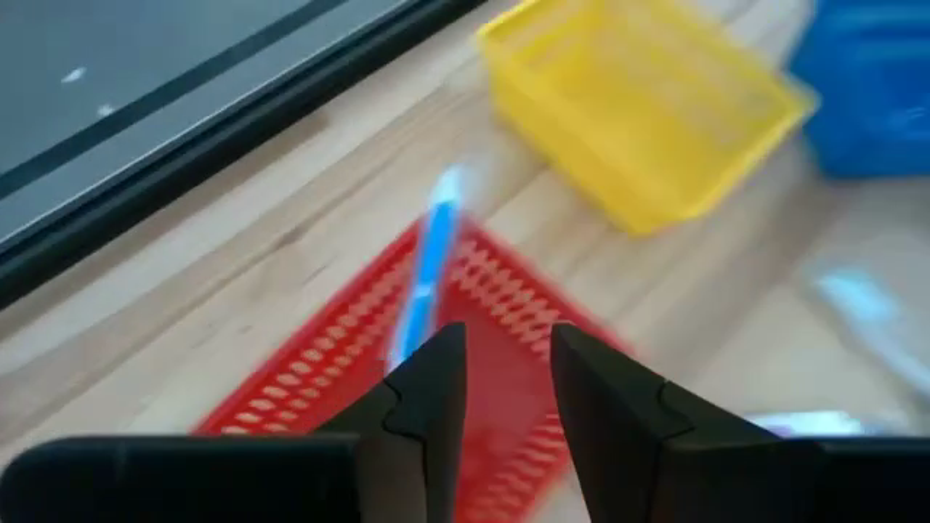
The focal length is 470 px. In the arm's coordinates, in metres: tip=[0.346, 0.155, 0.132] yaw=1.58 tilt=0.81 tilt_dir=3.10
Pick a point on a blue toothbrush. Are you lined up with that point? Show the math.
Blue toothbrush: at (423, 273)
Where the gripper would land if lowered vertically: (476, 427)
Gap right in the image ~ -0.026 m
Gap up in the image ~ 0.055 m
Image right, in the arm's axes = (cos(yaw), sin(yaw)) = (cos(1.58), sin(1.58)) = (-0.009, 1.000)
Image up, in the arm's axes = (-sin(yaw), cos(yaw)) = (-1.000, -0.009)
Move = gap right * image right + gap up * image up = -0.026 * (-0.009, 1.000) + 0.055 * (-1.000, -0.009) = (-0.055, -0.026) m
Goal = tip + move = (0.346, 0.155) + (-0.055, -0.026) = (0.291, 0.129) m
Distance to move = sqrt((-0.055)**2 + (-0.026)**2) = 0.061 m
Lined up (within 0.02 m)? 0.061 >= 0.02, so no
